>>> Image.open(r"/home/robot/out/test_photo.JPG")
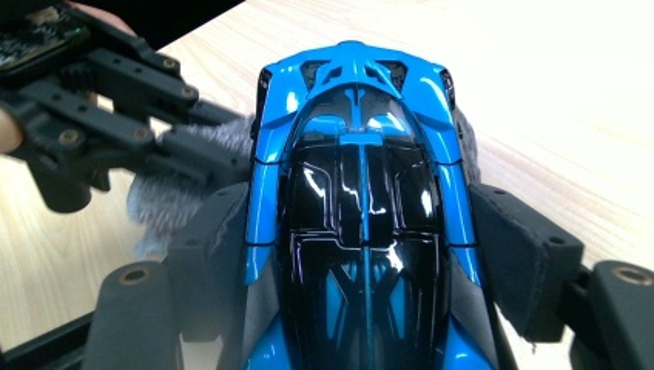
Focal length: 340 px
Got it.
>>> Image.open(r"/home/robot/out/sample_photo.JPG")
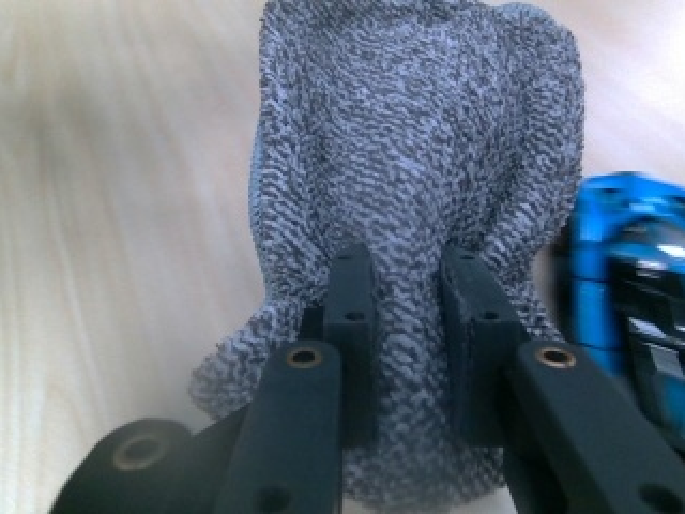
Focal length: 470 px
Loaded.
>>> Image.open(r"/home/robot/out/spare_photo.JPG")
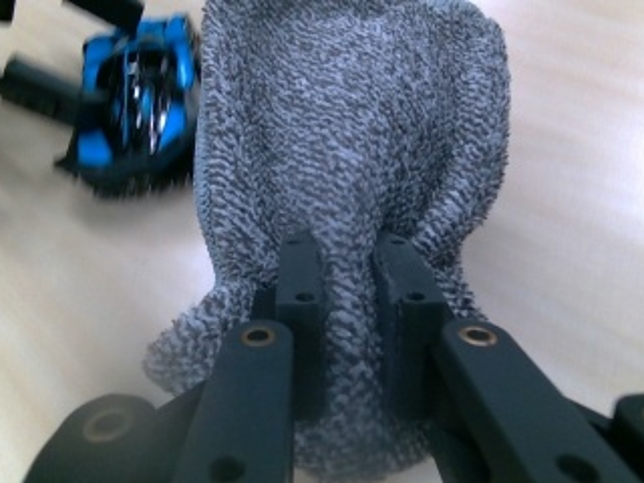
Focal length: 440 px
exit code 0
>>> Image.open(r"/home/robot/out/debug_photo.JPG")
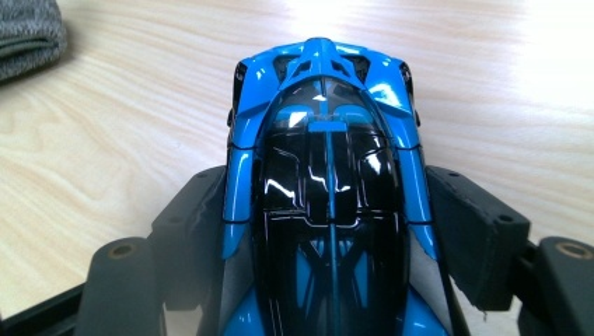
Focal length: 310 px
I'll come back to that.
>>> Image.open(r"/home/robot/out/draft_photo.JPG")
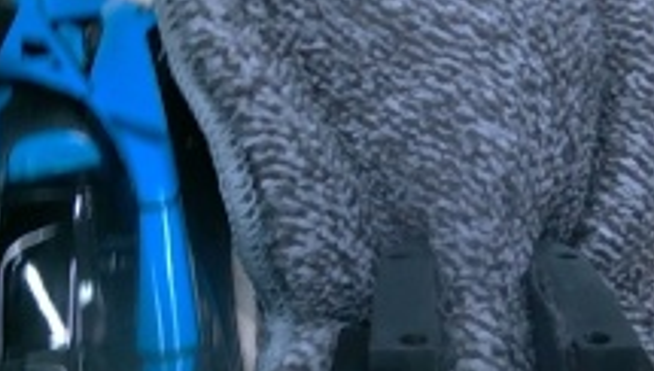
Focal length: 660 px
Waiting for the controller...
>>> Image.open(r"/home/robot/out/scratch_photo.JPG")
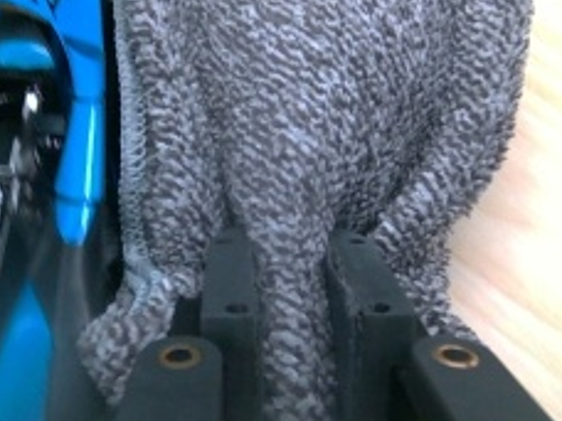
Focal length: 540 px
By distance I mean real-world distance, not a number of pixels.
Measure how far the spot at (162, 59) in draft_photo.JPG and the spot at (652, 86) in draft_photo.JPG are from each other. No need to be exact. 83 mm
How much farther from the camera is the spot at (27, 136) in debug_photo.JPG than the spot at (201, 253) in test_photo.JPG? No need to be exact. 148 mm
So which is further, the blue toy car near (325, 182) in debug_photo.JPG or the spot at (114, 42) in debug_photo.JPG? the spot at (114, 42) in debug_photo.JPG
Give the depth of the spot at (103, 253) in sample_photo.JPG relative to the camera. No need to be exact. 209 mm
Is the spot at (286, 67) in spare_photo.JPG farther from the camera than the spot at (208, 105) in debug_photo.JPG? no
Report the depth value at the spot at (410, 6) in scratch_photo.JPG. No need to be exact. 96 mm
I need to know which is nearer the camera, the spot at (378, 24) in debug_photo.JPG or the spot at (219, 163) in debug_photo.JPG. the spot at (219, 163) in debug_photo.JPG
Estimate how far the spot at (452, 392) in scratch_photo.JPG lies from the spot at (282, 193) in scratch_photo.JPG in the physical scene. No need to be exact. 38 mm
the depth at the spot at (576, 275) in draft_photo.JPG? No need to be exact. 78 mm
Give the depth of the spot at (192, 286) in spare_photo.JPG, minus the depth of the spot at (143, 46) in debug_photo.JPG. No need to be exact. -53 mm
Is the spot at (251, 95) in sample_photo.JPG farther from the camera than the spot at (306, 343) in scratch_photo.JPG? yes
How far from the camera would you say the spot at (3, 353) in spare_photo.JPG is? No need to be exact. 177 mm
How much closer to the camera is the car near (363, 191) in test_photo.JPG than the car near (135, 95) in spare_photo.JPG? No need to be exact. 131 mm
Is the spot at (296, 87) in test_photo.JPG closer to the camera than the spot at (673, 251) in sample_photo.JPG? yes
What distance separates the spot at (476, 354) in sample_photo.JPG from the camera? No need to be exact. 69 mm
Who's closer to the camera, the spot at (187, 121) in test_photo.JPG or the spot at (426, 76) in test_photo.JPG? the spot at (426, 76) in test_photo.JPG
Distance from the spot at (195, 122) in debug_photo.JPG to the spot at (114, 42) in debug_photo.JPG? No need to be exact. 137 mm
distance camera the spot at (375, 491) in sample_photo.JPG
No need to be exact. 78 mm
